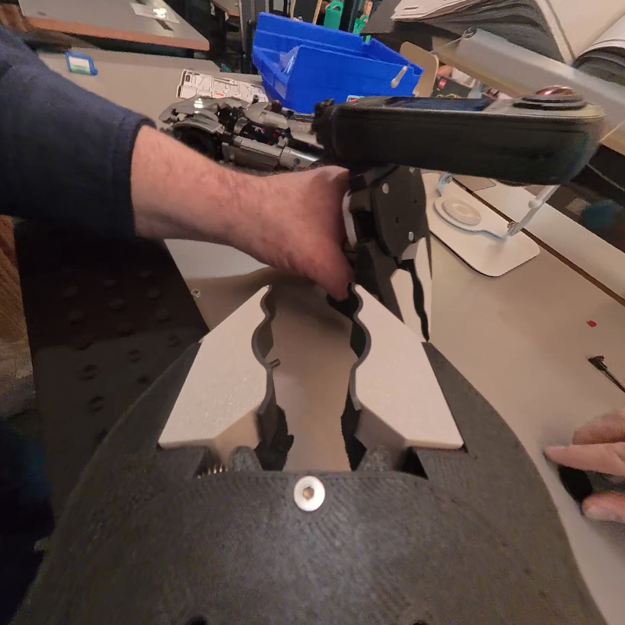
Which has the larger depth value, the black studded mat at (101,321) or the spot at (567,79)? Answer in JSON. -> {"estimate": "spot at (567,79)"}
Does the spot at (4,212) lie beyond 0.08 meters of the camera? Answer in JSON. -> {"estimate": true}
